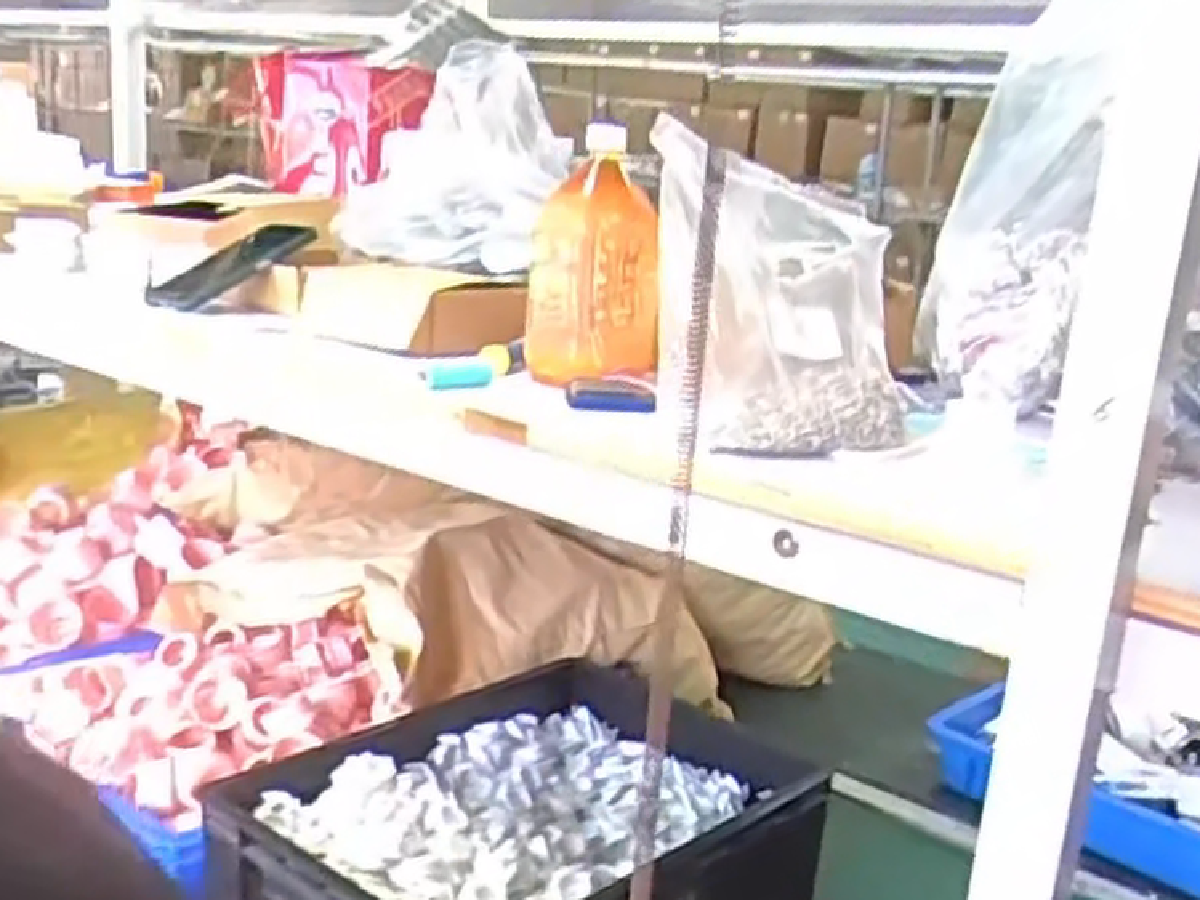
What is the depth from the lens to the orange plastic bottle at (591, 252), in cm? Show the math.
Opposite edges: (594, 121), (594, 378)
Physical size across the view: about 19.8 cm
Size in the image = 378 - 121 = 257 px
Focal length: about 1280 px
Distance from the camera = focal length * physical size / size in the image = 1280 * 19.8 / 257 = 98.6 cm
